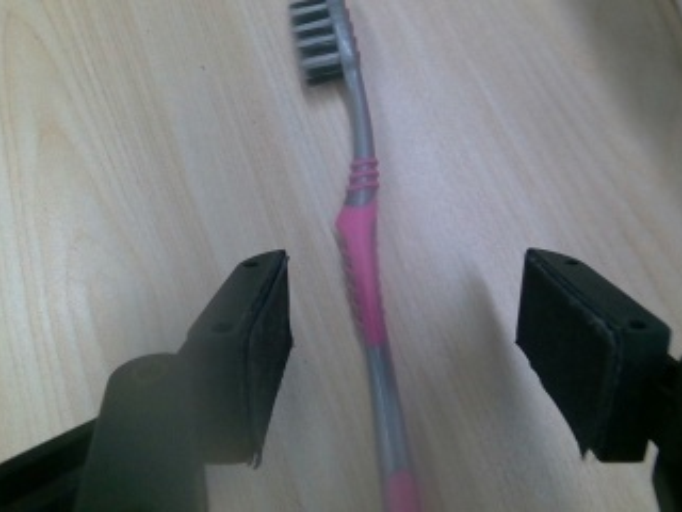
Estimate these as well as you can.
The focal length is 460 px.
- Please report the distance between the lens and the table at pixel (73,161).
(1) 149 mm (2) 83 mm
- 1
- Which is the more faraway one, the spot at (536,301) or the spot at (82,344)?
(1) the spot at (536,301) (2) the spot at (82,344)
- 2
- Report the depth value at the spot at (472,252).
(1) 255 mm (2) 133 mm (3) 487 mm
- 2
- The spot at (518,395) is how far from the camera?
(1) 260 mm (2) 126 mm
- 2
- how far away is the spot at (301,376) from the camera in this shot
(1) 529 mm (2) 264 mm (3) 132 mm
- 3
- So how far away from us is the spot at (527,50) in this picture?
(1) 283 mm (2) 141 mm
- 2
